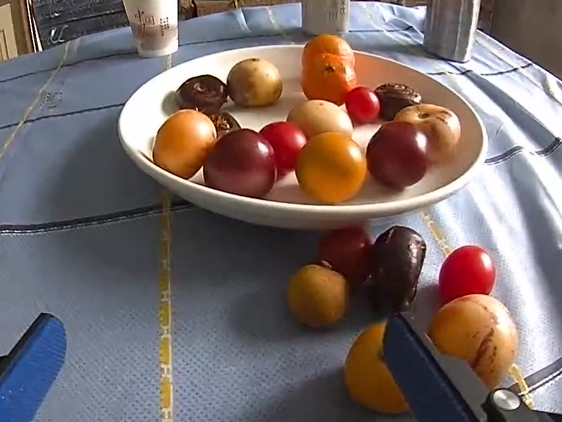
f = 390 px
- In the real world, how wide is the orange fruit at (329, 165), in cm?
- 3.8 cm
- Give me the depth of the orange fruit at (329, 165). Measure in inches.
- 7.6 in
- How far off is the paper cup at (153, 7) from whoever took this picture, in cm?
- 41.9 cm
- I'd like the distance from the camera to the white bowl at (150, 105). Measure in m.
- 0.295 m
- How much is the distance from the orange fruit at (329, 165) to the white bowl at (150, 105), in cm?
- 16.2 cm
